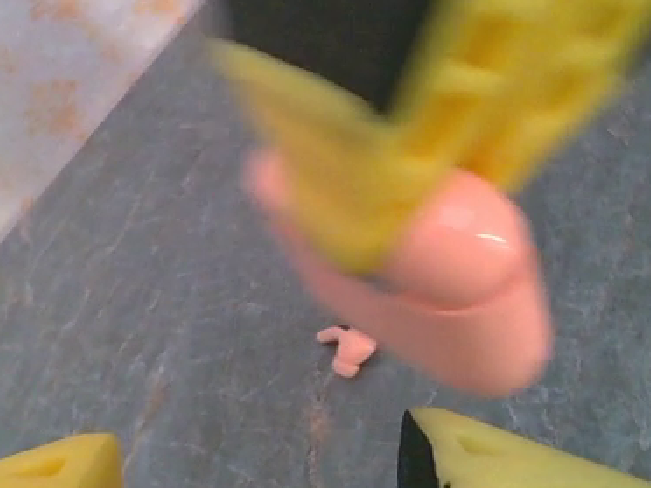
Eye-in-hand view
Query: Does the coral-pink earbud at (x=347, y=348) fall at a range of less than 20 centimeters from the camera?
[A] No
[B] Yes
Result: [A]
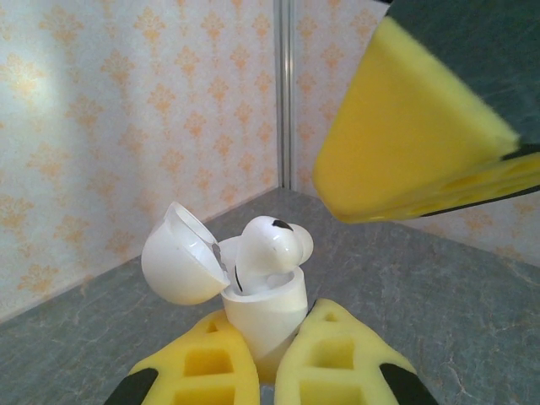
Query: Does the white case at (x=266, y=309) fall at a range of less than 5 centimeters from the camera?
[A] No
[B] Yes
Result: [A]
